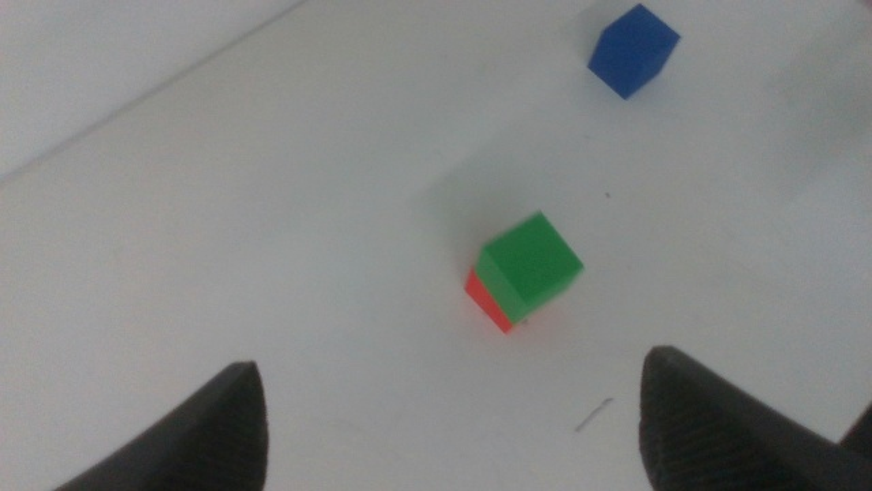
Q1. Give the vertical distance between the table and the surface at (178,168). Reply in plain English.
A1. Measured up from the table, the surface at (178,168) is at 0.0 cm.

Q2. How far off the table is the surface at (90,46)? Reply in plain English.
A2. Relative to the table, the height of the surface at (90,46) is 9.3 cm.

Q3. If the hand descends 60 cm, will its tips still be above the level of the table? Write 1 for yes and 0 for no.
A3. 0.

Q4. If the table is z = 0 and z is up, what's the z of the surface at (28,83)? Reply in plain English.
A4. Measured up from the table, the surface at (28,83) is at 8.9 cm.

